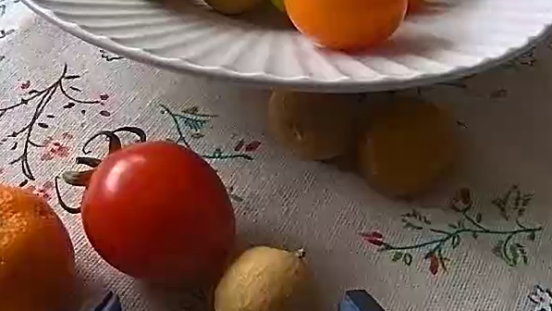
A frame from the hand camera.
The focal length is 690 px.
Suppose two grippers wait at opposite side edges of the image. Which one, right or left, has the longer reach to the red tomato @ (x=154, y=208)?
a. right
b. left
a. right
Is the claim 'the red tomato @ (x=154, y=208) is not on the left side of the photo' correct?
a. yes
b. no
b. no
